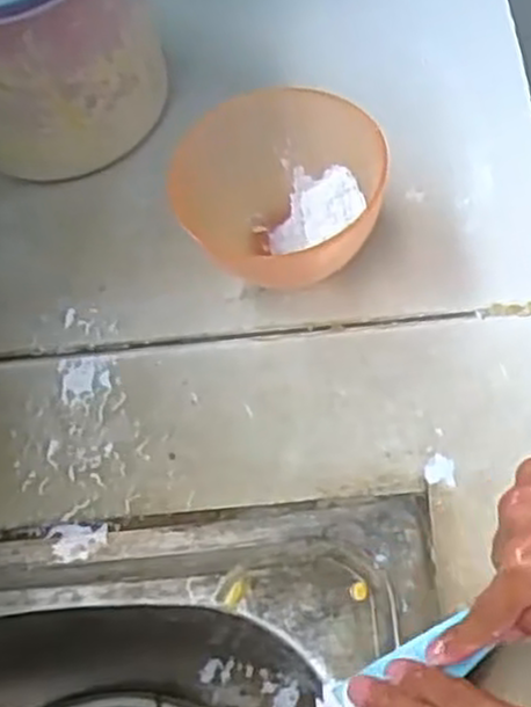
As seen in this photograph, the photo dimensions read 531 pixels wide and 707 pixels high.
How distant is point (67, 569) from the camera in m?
0.500

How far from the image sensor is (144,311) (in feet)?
1.863

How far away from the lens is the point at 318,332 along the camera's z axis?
540 millimetres

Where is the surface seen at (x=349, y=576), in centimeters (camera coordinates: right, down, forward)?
(4.6, 11.9, 47.9)

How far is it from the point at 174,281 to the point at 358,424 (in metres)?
0.155

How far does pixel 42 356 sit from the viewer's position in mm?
564

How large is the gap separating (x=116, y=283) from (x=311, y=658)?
26.2 cm

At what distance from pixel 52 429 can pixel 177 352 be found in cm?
8.4

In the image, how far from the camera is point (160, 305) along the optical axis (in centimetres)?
56.7

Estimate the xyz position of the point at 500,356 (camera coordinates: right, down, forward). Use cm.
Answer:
(13.8, 0.2, 51.3)

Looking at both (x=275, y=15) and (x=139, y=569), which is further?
(x=275, y=15)

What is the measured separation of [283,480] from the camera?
500mm

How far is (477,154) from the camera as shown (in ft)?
1.924

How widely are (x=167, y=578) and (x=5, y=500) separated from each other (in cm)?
10.5

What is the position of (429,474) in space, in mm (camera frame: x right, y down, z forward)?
(91, 66, 489)

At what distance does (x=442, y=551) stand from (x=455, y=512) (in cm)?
2.2

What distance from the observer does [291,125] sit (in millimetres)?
538

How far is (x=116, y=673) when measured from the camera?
571 mm

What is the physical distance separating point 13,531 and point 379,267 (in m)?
0.261
